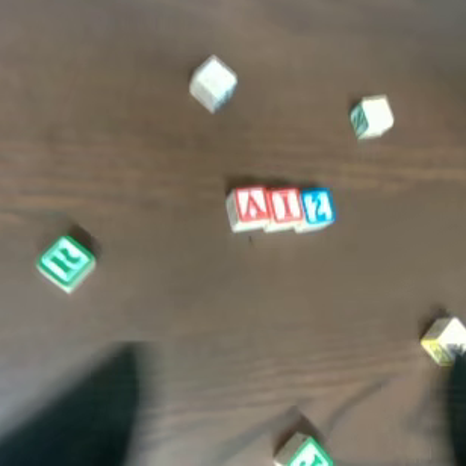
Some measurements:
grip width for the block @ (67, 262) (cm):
3
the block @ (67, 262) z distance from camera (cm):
36
